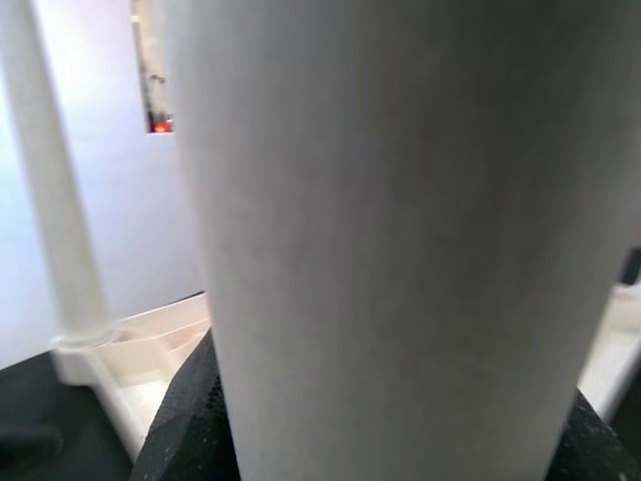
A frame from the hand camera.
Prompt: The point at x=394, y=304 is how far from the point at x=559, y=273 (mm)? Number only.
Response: 20

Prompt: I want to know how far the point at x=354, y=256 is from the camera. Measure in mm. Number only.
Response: 48

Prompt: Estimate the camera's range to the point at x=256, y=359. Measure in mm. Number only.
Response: 58

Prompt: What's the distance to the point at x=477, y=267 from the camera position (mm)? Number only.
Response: 47

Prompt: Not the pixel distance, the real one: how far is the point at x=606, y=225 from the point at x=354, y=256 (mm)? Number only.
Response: 31

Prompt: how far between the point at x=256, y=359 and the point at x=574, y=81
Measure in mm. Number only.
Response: 51

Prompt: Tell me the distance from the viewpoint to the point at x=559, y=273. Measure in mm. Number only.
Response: 49

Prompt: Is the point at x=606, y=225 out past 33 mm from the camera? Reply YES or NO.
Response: YES

